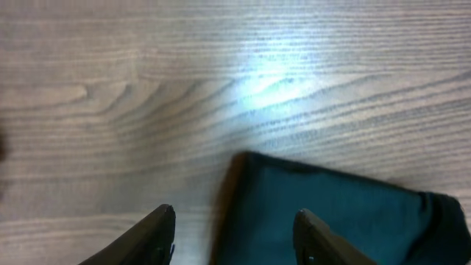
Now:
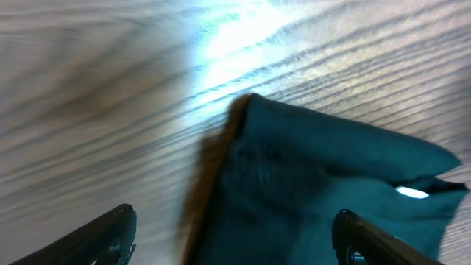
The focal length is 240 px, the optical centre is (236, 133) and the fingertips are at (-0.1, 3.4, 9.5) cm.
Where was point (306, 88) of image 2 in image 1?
[334, 129]
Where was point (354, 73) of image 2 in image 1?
[371, 123]
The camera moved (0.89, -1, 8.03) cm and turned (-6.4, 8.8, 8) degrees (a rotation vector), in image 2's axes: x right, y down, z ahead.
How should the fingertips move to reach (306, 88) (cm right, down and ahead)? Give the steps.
In image 1: (334, 129)
Lens distortion: small
Without the rotation = (334, 129) rotated by (6.4, -8.8, -8) degrees = (291, 92)
Shift in x = 291 − 306 = -15 px
Pixels from centre = 291 − 236 = 55 px
Depth = (focal length × move right − pixels from centre × move ahead) ÷ shift = (240 × 0.89 − 55 × 8.03) ÷ (-15) = (213.6 − 441.65) ÷ (-15) = -228.05 ÷ (-15) = 15.2 cm
Right of the camera = (x − centre x) × depth ÷ focal length = (306 − 236) × 15.2 ÷ 240 = 4.4 cm
Down from the camera = (y − centre y) × depth ÷ focal length = (88 − 133) × 15.2 ÷ 240 = -2.9 cm
From the fingertips = (right, down, depth) − fingertips = (4.4, -2.9, 15.2) − (-0.1, 3.4, 9.5) = (4.5, -6.3, 5.7) cm
Between the fingers? no
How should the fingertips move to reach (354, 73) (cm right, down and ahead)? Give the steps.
In image 1: (371, 123)
Lens distortion: small
Without the rotation = (371, 123) rotated by (6.4, -8.8, -8) degrees = (323, 82)
Shift in x = 323 − 354 = -31 px
Pixels from centre = 323 − 236 = 87 px
Depth = (focal length × move right − pixels from centre × move ahead) ÷ shift = (240 × 0.89 − 87 × 8.03) ÷ (-31) = (213.6 − 698.61) ÷ (-31) = -485.01 ÷ (-31) = 15.6 cm
Right of the camera = (x − centre x) × depth ÷ focal length = (354 − 236) × 15.6 ÷ 240 = 7.7 cm
Down from the camera = (y − centre y) × depth ÷ focal length = (73 − 133) × 15.6 ÷ 240 = -3.9 cm
From the fingertips = (right, down, depth) − fingertips = (7.7, -3.9, 15.6) − (-0.1, 3.4, 9.5) = (7.8, -7.3, 6.1) cm
Between the fingers? no
